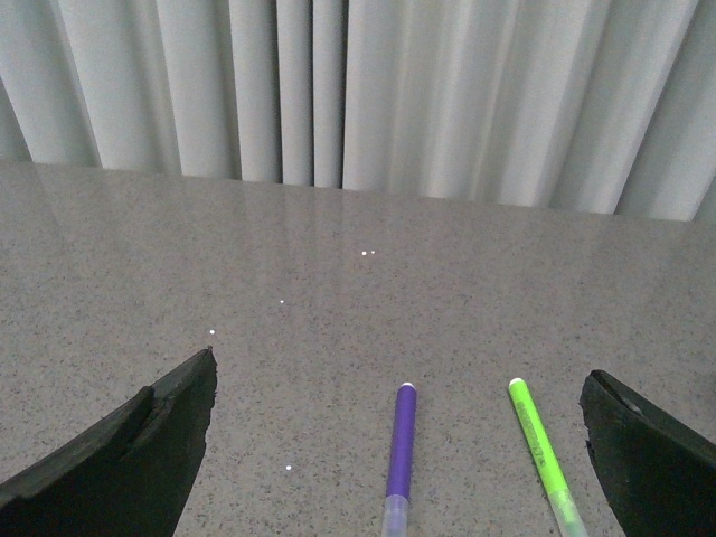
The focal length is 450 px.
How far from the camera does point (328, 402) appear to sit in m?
0.361

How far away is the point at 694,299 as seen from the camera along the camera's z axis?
505mm

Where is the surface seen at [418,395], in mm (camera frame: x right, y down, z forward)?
(51, 100, 371)

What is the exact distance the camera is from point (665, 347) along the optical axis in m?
0.434

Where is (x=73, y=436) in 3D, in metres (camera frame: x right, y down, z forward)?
(-0.209, 0.119, 0.325)

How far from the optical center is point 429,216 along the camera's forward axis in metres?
0.664

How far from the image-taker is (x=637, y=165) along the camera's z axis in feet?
2.282

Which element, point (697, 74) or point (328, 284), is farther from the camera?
point (697, 74)

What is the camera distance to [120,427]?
7.2 cm

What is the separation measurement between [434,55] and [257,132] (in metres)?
0.285

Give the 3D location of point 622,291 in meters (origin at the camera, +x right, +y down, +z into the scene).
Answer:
(0.308, 0.019, 0.515)

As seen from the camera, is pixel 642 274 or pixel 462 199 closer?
pixel 642 274

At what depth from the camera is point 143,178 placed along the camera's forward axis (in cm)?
75.8

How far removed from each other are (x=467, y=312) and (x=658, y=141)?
0.460 m

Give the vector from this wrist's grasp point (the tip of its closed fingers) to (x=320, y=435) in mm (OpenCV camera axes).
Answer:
(-37, 99, 232)

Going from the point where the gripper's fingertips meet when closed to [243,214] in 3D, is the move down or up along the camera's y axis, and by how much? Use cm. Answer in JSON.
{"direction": "up", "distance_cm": 10.9}

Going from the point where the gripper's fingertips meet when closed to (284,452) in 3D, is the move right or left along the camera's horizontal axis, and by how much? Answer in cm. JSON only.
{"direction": "left", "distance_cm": 6.1}

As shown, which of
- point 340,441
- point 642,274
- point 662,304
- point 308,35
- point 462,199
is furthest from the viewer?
point 462,199

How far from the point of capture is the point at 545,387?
384mm

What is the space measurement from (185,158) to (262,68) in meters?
0.198

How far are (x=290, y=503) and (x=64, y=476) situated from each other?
25.7 cm

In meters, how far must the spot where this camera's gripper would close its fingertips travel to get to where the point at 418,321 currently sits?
0.354

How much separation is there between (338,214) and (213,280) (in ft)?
0.739

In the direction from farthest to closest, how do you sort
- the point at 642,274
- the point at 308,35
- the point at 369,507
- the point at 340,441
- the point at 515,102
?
the point at 515,102 > the point at 308,35 > the point at 642,274 > the point at 340,441 > the point at 369,507

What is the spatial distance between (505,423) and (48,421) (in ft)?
1.152

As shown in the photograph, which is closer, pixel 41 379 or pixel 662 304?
pixel 41 379

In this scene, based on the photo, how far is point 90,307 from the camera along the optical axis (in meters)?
0.454
